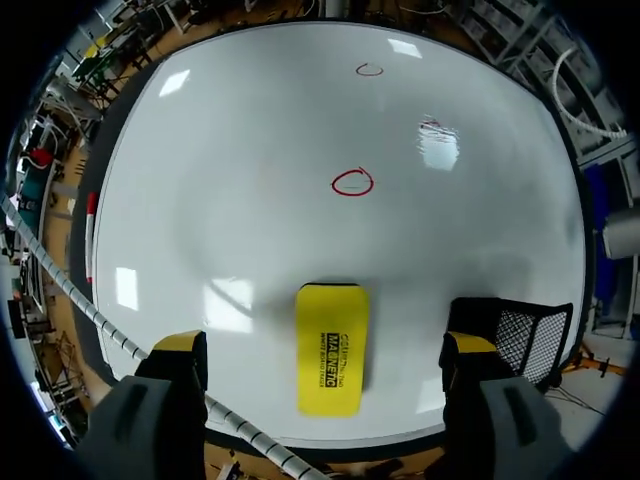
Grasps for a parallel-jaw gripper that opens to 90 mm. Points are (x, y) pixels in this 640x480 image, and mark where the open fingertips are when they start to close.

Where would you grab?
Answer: [[285, 348], [373, 349]]

